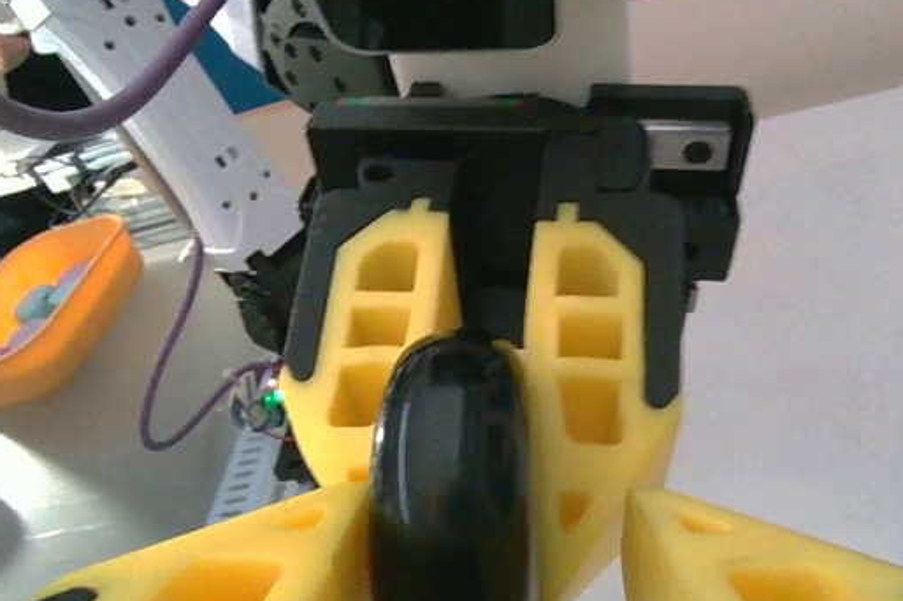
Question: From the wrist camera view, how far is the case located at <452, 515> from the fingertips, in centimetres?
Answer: 1.9 cm

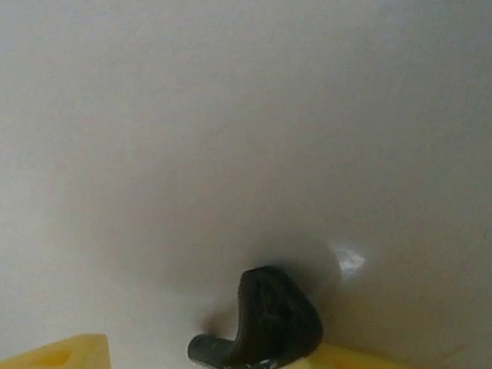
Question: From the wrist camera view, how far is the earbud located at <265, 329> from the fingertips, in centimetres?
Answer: 2.2 cm

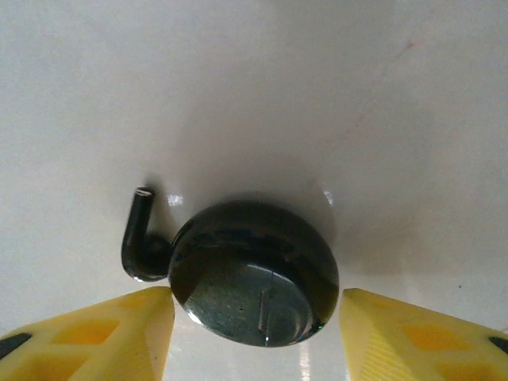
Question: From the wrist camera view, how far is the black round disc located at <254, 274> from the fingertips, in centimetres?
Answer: 2.1 cm

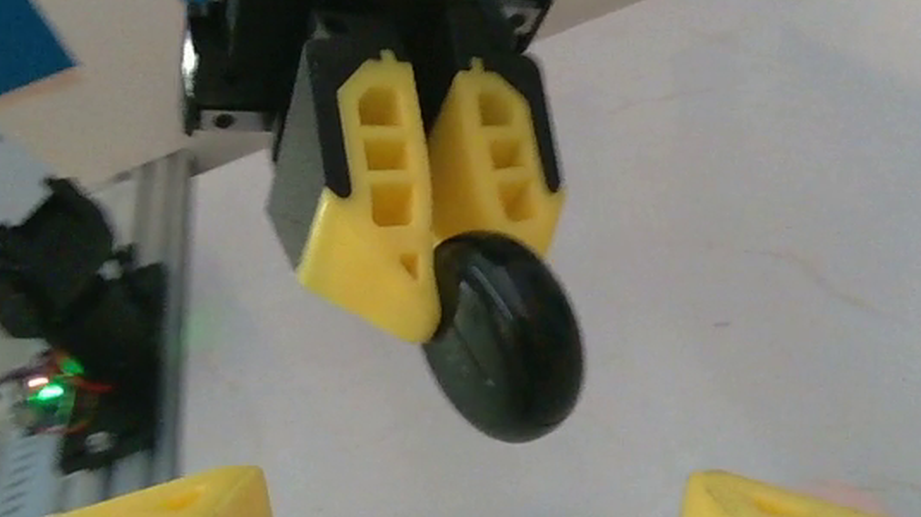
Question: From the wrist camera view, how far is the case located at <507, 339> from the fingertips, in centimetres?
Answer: 4.6 cm

